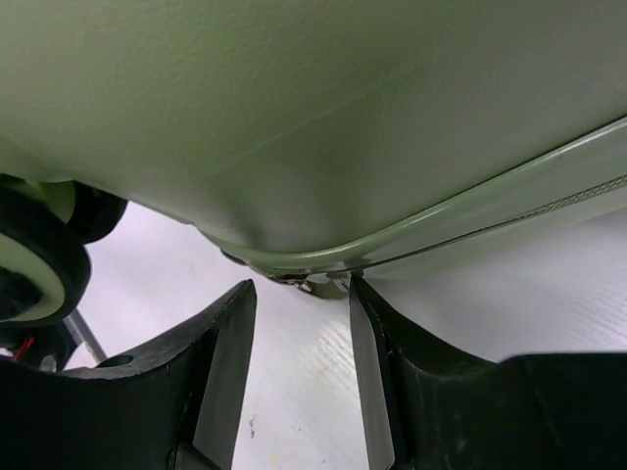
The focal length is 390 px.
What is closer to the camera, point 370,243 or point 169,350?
point 169,350

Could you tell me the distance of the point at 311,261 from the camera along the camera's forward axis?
11.9 cm

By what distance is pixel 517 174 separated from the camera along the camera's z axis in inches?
3.59

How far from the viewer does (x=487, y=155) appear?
0.284 feet

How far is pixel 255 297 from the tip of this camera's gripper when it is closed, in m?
0.019

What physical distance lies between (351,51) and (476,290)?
7.19 inches

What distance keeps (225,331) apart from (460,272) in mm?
163

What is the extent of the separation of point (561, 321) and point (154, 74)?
0.683 ft

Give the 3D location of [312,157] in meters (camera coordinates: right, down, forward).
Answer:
(-0.001, -0.017, 0.083)

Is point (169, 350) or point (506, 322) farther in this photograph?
point (506, 322)

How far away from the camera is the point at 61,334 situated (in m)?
0.398

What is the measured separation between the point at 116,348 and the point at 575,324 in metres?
0.364

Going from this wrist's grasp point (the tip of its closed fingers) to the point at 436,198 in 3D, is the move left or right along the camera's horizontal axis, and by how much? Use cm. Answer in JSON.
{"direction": "right", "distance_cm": 3.6}

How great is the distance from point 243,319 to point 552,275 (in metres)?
0.165

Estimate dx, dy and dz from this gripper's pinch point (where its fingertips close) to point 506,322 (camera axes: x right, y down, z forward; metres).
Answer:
(0.106, 0.026, 0.055)

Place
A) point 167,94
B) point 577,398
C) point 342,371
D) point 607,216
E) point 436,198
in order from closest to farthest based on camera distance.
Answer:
point 577,398, point 167,94, point 436,198, point 607,216, point 342,371

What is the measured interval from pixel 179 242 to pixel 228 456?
276mm

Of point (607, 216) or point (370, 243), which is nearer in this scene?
point (370, 243)

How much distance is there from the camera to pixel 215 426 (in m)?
0.084

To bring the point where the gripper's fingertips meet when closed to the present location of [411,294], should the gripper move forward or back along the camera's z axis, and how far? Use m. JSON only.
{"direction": "forward", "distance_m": 0.083}

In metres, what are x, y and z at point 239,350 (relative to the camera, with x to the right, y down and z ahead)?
(-0.022, 0.032, 0.110)

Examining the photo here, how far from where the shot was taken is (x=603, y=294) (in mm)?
184

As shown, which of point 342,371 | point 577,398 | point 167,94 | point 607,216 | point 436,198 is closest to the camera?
point 577,398

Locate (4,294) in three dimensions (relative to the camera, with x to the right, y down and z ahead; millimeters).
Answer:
(-84, 15, 103)

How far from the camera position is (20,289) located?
105 mm

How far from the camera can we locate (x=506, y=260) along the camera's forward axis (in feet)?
0.689

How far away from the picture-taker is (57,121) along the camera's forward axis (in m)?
0.071
